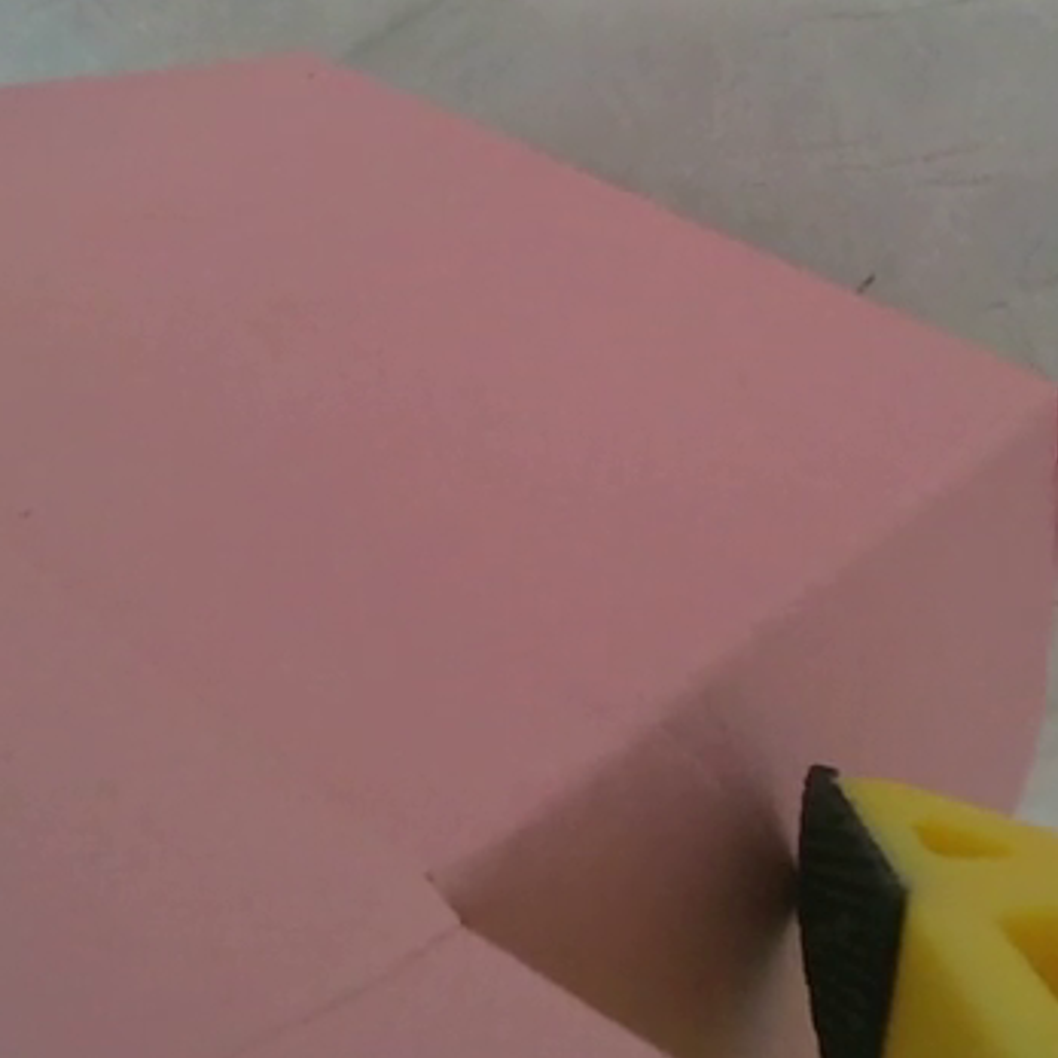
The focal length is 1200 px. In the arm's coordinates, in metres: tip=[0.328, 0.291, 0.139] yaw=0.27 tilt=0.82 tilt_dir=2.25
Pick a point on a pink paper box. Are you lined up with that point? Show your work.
Pink paper box: at (242, 629)
Where the gripper would land, going straight down: (562, 843)
Offset right in the image: about -0.019 m
Offset up in the image: about 0.016 m
Image right, in the arm's axes = (cos(yaw), sin(yaw)) = (cos(0.27), sin(0.27)) = (0.964, 0.267)
Image up, in the arm's axes = (-sin(yaw), cos(yaw)) = (-0.267, 0.964)
Move = offset right * image right + offset up * image up = -0.019 * (0.964, 0.267) + 0.016 * (-0.267, 0.964) = (-0.023, 0.010) m
Target = tip + move = (0.328, 0.291) + (-0.023, 0.010) = (0.305, 0.301) m
Length of the move = sqrt((-0.023)^2 + 0.010^2) = 0.025 m
Lined up (within 0.02 m)? 0.025 >= 0.02, so no
